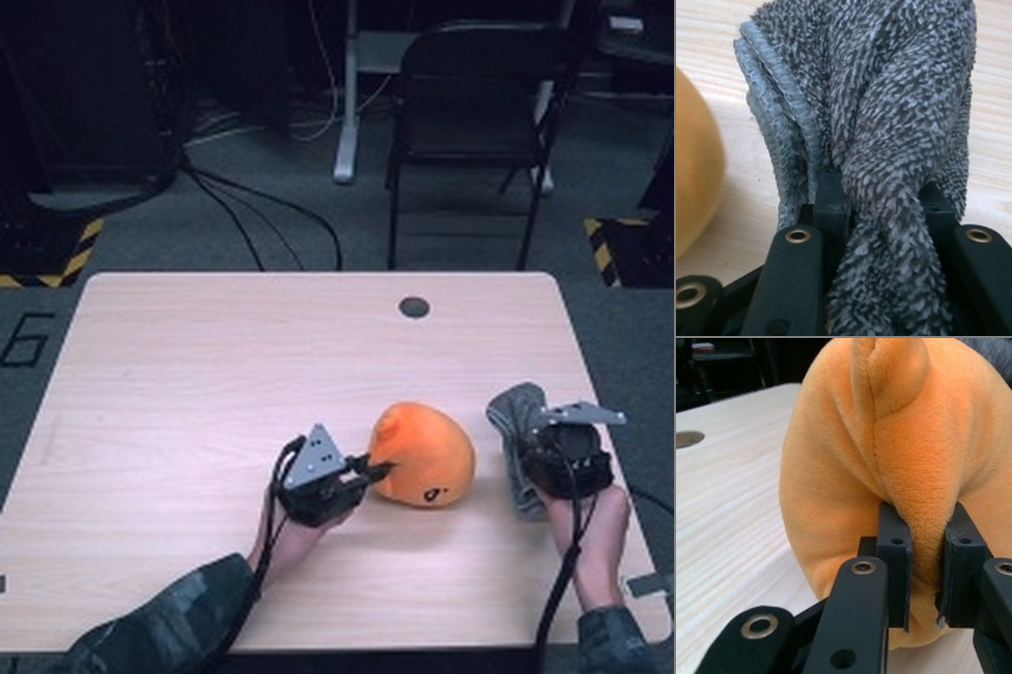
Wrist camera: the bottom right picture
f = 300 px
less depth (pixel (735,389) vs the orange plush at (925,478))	The orange plush at (925,478)
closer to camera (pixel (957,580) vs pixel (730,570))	Pixel (957,580)
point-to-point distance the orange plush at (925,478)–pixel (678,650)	15.7 centimeters
